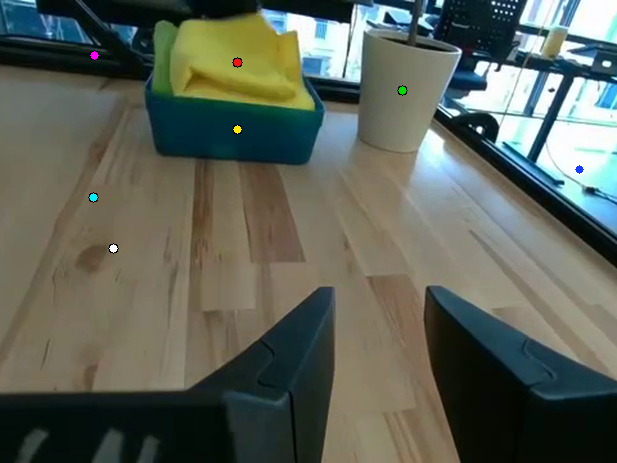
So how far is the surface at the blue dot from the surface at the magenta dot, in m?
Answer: approx 3.459 meters
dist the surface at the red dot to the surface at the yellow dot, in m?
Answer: ~0.068 meters
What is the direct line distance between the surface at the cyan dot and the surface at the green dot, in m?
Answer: Straight line: 0.365 meters.
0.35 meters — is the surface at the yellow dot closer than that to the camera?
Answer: no
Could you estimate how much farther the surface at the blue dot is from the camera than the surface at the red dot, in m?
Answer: Roughly 2.647 meters farther from the camera.
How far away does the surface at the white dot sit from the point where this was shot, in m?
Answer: Maybe 0.312 meters.
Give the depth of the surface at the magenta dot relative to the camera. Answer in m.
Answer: 0.633 meters from the camera.
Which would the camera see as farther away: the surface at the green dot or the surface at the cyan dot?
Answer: Farther: the surface at the green dot
